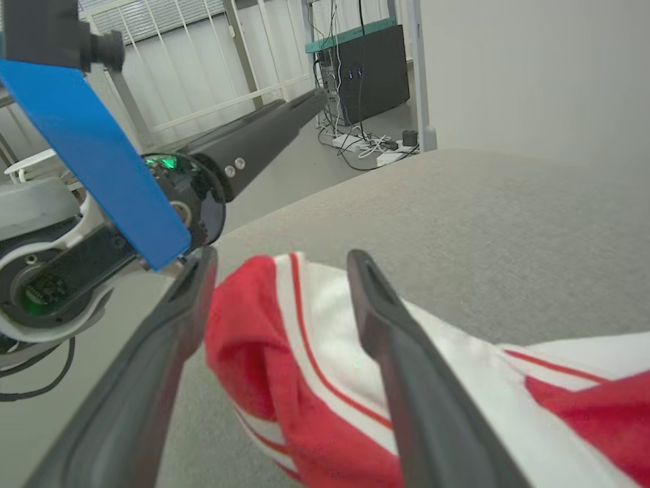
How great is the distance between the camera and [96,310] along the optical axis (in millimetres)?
127

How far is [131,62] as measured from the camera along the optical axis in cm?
219.4

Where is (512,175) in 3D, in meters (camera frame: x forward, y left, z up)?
(0.400, -0.214, 0.079)

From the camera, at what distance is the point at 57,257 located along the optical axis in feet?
0.36

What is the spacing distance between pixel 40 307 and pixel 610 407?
0.24 metres

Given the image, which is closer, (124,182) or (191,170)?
(124,182)

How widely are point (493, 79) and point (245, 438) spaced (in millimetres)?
832

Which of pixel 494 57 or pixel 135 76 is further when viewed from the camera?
pixel 135 76

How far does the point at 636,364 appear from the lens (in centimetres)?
17.5

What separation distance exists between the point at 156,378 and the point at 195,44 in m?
2.90

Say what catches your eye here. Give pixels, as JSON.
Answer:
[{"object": "garment", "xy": [294, 352]}]

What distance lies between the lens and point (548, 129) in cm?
68.3

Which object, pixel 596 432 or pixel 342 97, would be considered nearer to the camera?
pixel 596 432

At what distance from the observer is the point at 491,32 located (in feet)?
2.30

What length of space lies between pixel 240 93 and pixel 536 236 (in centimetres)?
277.1

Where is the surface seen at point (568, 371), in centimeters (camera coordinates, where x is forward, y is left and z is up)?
(17.8, -12.2, -6.4)

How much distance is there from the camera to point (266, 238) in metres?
0.39

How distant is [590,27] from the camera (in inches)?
21.62
